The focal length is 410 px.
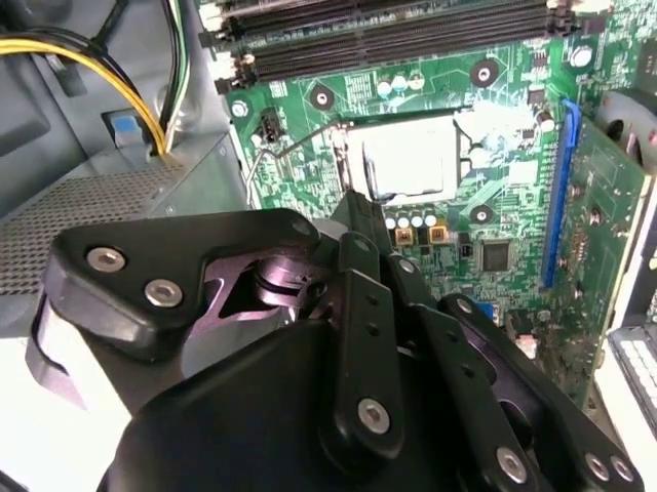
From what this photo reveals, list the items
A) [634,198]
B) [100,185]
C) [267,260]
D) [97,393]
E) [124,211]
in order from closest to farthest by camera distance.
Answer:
[97,393] < [267,260] < [634,198] < [124,211] < [100,185]

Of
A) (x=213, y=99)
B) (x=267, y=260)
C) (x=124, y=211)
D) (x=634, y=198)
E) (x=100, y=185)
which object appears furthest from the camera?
(x=213, y=99)

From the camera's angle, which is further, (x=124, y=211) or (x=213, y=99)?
(x=213, y=99)

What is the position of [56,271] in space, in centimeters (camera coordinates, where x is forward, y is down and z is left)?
(6.7, 0.5, 4.5)

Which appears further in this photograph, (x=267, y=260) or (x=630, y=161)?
(x=630, y=161)

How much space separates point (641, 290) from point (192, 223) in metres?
0.163

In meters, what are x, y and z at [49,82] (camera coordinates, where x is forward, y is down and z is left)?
(0.227, -0.091, 0.157)

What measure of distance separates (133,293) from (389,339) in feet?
0.161

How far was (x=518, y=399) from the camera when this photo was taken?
98 millimetres

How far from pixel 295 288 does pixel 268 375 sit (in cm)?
4.5

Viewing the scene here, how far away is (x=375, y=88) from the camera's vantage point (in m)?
0.193

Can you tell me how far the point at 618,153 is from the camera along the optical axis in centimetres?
14.2

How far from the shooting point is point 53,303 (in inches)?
2.74

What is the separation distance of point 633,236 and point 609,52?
84 millimetres

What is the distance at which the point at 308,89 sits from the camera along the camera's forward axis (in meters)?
0.198

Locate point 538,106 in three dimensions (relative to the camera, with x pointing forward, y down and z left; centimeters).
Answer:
(18.6, -6.4, -9.7)

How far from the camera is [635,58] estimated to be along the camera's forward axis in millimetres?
168

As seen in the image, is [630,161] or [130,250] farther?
[630,161]

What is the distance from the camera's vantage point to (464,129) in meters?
0.198

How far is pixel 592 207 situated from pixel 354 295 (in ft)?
0.423

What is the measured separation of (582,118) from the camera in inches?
6.69

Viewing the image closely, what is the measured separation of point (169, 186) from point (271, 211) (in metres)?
0.086

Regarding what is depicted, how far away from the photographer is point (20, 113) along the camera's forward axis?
212 millimetres
